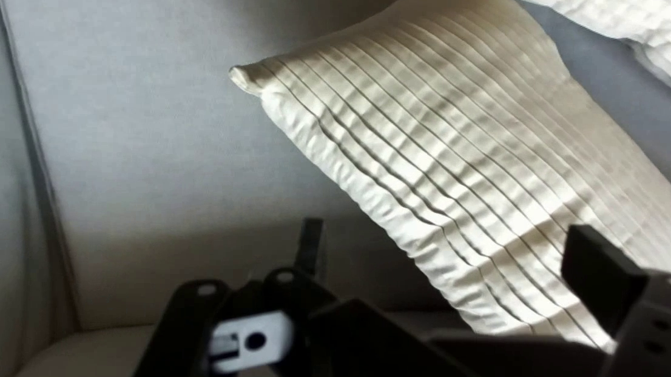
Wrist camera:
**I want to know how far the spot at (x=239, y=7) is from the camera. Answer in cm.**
47.0

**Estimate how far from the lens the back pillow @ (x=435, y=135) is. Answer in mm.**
312

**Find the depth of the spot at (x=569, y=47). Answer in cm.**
46.0

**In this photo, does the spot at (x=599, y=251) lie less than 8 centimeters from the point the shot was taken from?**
No

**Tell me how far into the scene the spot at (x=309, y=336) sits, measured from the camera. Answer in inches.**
3.7

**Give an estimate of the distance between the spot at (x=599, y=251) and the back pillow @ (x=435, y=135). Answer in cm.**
18.7

